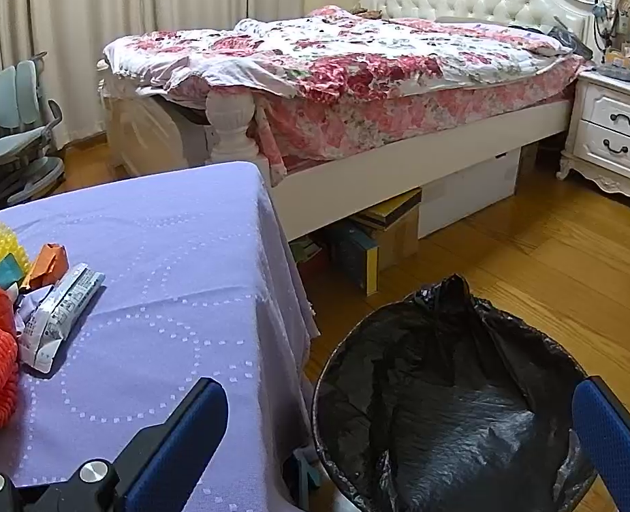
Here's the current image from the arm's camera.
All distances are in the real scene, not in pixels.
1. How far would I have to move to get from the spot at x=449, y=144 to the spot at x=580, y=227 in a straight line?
0.70 meters
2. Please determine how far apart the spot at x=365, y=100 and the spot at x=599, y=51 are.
1.62 meters
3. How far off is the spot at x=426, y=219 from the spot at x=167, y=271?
1.13 meters
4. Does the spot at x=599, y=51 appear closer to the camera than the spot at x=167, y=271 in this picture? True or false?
false
